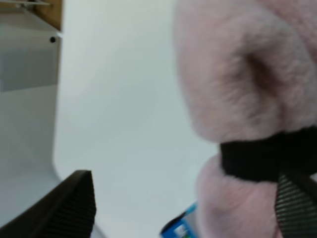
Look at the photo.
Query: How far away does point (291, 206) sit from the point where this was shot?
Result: Point (291, 206) sits about 9.7 cm away.
